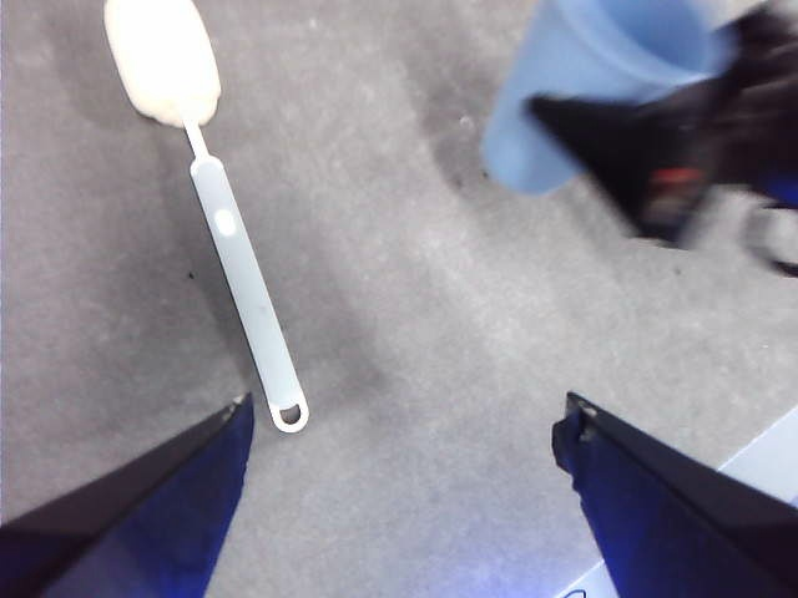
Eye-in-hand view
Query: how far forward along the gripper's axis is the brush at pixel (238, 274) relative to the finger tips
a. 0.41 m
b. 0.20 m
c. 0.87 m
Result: b
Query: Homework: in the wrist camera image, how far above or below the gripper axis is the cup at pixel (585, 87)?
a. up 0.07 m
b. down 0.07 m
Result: a
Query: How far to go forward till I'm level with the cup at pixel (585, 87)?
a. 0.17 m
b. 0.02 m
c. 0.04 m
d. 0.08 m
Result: a
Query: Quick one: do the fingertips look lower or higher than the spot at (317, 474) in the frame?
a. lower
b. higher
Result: b
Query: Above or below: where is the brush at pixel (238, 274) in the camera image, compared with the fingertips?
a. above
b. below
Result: a
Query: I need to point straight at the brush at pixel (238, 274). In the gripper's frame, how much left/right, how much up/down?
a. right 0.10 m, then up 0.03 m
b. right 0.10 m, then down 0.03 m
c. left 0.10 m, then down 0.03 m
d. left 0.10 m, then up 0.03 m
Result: c
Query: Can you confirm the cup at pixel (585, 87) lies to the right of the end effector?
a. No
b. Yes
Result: b
